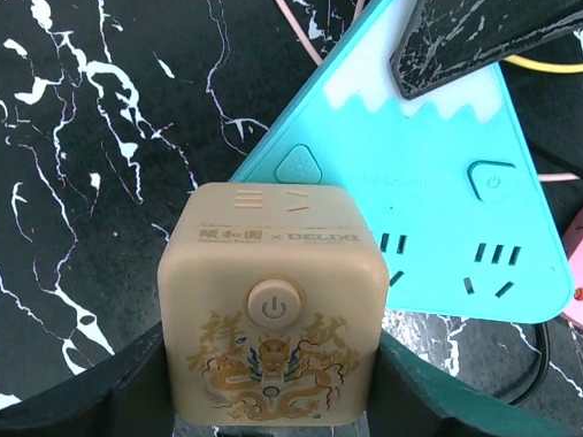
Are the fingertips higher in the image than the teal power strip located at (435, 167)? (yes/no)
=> no
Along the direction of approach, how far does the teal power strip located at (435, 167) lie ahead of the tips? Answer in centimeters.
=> 4.5
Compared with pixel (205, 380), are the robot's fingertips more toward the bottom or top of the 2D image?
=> top
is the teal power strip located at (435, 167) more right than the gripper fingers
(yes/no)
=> yes
